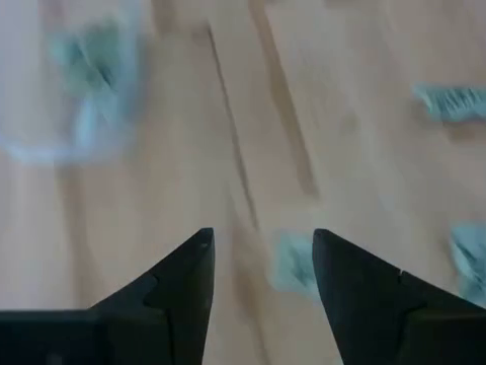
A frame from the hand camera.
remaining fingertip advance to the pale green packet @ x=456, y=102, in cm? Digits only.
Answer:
11.3
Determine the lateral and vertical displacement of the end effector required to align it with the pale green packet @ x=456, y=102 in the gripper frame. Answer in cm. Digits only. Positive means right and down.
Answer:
(12.8, -3.5)
